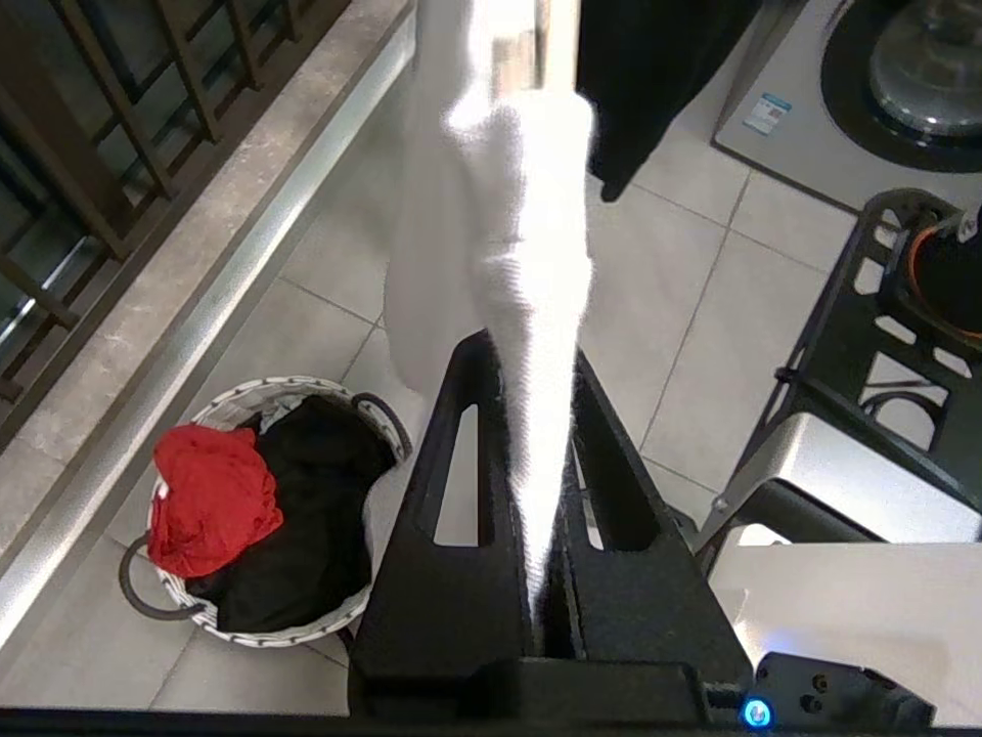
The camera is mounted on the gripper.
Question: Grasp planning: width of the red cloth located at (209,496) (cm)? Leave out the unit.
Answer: 17.0

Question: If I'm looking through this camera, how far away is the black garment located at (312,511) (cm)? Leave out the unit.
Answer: 93.7

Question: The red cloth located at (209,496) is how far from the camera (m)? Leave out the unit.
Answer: 0.884

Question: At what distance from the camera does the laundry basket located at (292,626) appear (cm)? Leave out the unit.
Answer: 90.4

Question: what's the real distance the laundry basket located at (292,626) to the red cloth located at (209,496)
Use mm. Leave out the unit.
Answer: 210

